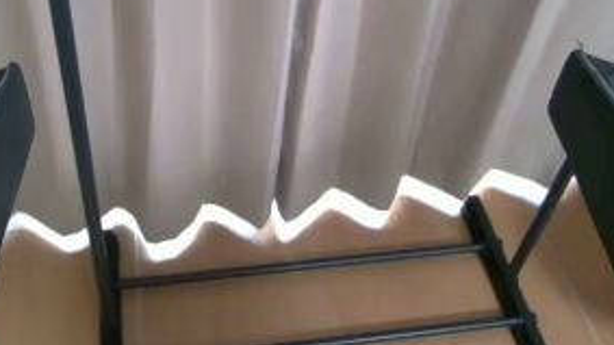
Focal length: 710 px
> what is distance of the spot at (x=489, y=183) to the camera
approx. 1.60 meters
> How far off is the spot at (x=330, y=270) from whoever took this picture?
approx. 1.42 meters
> What distance separates the spot at (x=231, y=320) from the camera?
approx. 1.33 meters
> what is distance of the spot at (x=246, y=135) to the camera
approx. 1.25 meters
> Would you say the spot at (x=506, y=129) lies more than 1 meter from where the camera is?
yes
> the depth at the spot at (x=432, y=165)?
approx. 1.50 meters
> The spot at (x=218, y=220) — depth?
approx. 1.46 meters
